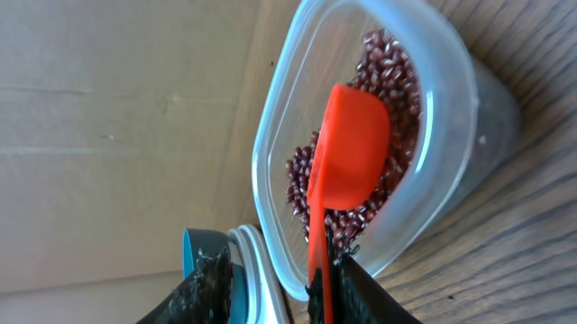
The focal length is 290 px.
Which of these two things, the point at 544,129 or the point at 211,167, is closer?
the point at 544,129

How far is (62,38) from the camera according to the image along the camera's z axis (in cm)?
41.3

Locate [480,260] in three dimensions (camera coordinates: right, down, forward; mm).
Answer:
(93, 48, 139)

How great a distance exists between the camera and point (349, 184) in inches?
5.76

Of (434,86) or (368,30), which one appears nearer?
(434,86)

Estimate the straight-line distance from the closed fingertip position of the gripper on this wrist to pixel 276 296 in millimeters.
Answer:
282

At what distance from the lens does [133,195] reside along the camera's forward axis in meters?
0.689

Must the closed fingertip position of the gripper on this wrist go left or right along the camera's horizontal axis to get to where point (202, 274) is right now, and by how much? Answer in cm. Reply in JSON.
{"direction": "left", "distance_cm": 2.1}

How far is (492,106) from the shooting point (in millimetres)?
103

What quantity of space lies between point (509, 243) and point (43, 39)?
56.1cm

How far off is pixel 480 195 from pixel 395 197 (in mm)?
77

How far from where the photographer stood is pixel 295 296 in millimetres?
154

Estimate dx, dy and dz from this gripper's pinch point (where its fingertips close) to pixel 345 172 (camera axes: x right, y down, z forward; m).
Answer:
(0.029, -0.029, 0.049)

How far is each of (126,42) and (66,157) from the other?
0.913 feet

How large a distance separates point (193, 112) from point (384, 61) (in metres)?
0.479

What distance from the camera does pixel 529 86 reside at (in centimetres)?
12.0

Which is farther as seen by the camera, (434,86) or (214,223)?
(214,223)

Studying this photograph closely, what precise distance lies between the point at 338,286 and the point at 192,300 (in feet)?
0.140

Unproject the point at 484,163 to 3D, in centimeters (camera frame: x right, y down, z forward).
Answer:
(7.7, 0.1, 11.2)

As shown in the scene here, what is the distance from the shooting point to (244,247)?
38.8 cm

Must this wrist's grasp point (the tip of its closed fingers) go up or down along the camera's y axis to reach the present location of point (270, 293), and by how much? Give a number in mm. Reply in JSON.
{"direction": "down", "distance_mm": 124}

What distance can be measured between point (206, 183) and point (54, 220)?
0.357m

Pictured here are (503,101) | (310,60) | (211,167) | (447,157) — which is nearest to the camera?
(447,157)

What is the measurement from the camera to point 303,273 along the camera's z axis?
175 mm

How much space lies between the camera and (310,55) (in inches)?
6.37

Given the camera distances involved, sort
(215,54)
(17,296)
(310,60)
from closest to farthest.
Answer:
(310,60)
(215,54)
(17,296)

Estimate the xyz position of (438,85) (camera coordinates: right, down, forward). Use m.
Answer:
(0.041, -0.021, 0.079)
